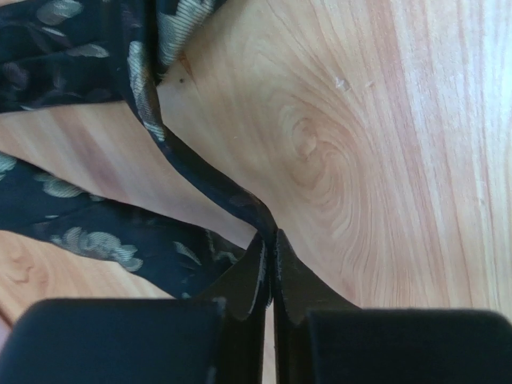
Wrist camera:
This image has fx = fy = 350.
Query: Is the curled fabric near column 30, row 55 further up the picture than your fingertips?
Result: Yes.
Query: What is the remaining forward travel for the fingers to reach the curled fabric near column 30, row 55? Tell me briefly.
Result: Around 0.051 meters to go.
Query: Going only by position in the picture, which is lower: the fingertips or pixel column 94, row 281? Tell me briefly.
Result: Pixel column 94, row 281 is lower in the picture.
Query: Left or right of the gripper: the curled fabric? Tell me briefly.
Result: Left, no doubt.
